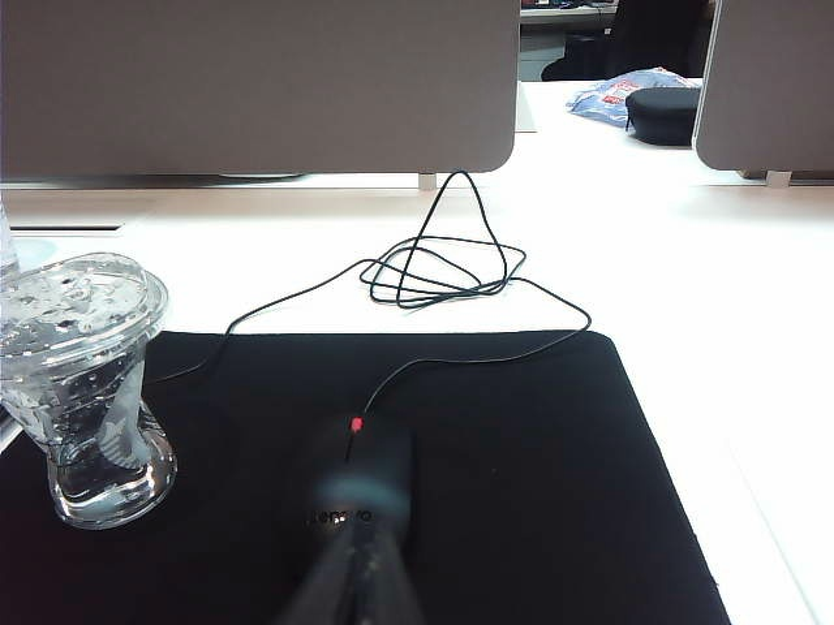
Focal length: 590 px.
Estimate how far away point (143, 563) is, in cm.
26.5
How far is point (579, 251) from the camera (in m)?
0.544
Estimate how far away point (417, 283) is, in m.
0.503
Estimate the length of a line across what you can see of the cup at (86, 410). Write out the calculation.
True size ≈ 12.9 cm
Edges: (78, 256), (93, 528)
Apparent size = √((93 - 78)² + (528 - 256)²) = 272 px
